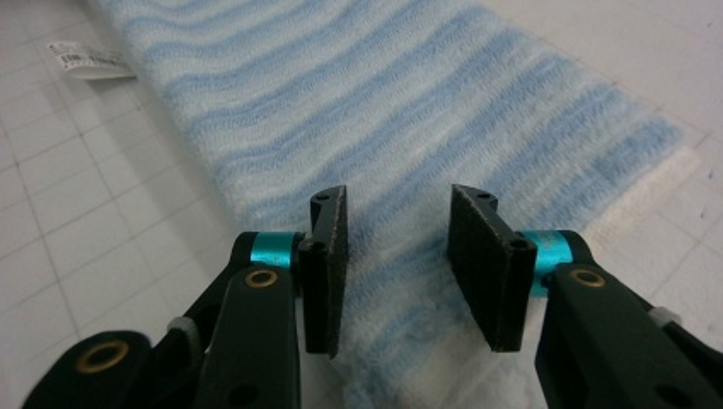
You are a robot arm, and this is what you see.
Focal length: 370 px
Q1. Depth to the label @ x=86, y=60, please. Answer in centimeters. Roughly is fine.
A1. About 16 centimeters

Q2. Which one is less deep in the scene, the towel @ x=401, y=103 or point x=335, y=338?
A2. Point x=335, y=338

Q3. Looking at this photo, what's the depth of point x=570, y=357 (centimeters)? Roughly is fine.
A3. About 6 centimeters

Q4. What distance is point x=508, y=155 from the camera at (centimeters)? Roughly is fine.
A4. About 14 centimeters

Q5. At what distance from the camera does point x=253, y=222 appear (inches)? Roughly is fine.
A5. About 4 inches

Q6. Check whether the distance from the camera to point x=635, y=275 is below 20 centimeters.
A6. Yes

